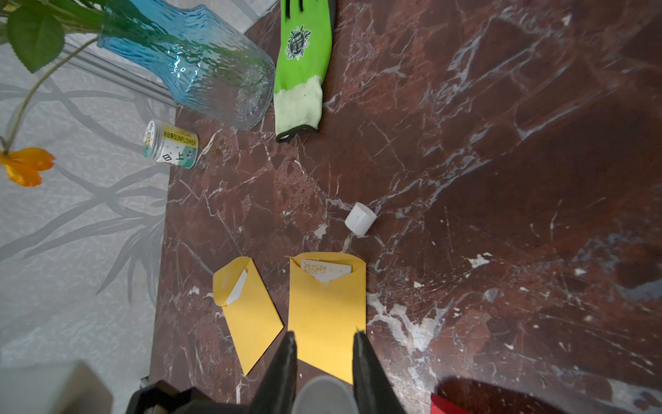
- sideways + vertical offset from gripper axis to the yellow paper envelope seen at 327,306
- 0.004 m to the right; 0.117 m down
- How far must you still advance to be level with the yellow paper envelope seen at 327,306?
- 0.122 m
